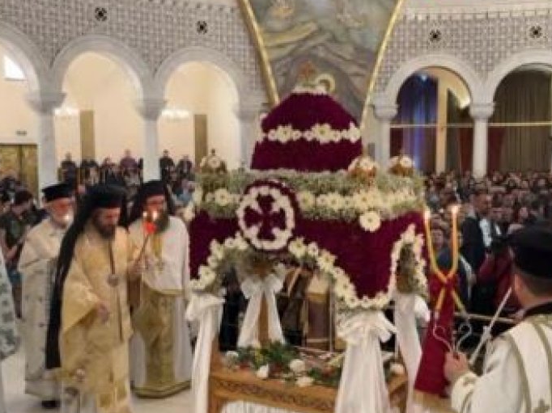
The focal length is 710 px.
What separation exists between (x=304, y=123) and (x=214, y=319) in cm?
124

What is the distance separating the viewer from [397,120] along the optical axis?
73.0 ft

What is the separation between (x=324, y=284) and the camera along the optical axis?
20.1ft

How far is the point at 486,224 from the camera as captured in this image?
305 inches

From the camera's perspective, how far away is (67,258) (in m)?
4.89

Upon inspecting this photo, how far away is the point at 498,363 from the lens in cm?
240

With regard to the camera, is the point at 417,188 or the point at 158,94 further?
the point at 158,94

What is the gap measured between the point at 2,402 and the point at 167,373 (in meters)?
1.32

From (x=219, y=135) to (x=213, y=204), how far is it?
19093 millimetres

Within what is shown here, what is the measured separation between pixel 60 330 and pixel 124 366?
1.70ft

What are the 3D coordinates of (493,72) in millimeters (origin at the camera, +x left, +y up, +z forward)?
(-5483, 3390, 17713)

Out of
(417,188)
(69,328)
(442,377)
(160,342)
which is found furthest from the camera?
(160,342)

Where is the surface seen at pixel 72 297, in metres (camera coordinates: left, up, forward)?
(1.37, -0.62, 4.81)

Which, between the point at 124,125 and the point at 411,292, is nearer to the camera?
the point at 411,292

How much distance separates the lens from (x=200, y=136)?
22.8m

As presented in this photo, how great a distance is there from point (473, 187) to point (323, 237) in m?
10.9

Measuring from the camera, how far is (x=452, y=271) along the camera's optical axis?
2.97m

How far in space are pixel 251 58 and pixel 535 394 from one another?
52.4 ft

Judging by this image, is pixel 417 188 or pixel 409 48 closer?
pixel 417 188

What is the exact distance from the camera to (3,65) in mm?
18347

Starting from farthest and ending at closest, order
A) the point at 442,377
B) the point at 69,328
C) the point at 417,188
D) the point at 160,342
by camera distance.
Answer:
the point at 160,342
the point at 69,328
the point at 417,188
the point at 442,377

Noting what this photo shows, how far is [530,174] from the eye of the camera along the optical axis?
18558mm

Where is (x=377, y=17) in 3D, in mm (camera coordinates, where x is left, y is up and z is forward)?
(-2533, 4720, 17602)
